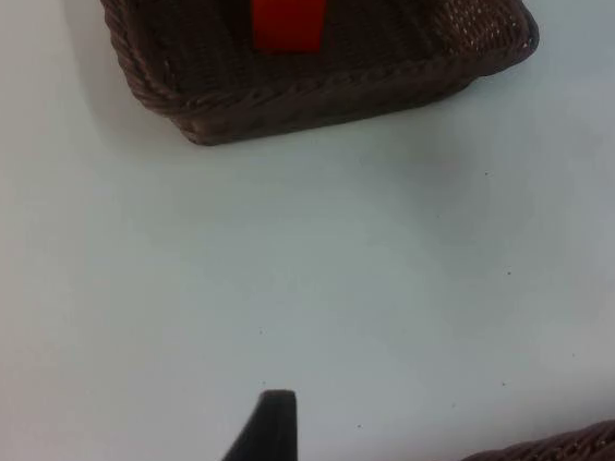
<question>How far is the spot at pixel 94,136 away from the red cube near 287,13?
[A] 8.1 cm
[B] 22.8 cm
[C] 11.5 cm
[D] 16.2 cm</question>
<answer>D</answer>
<question>Which is farther from the spot the photo was taken from, the spot at pixel 413,365 or the spot at pixel 580,118?
[A] the spot at pixel 580,118
[B] the spot at pixel 413,365</question>
<answer>A</answer>
<question>Camera-to-red cube near 287,13 range?
[A] 26.4 cm
[B] 48.2 cm</question>
<answer>B</answer>
<question>Work out how far the spot at pixel 196,453 is from the camera's viewpoint.
[A] 37.3 cm
[B] 80.4 cm</question>
<answer>A</answer>
<question>Along the viewing direction, how far away is the spot at pixel 94,136?
[A] 47.4 cm
[B] 67.7 cm</question>
<answer>A</answer>
<question>camera to the spot at pixel 386,428 distance pls
[A] 75.2 cm
[B] 20.7 cm
[C] 39.4 cm
[D] 10.8 cm</question>
<answer>C</answer>
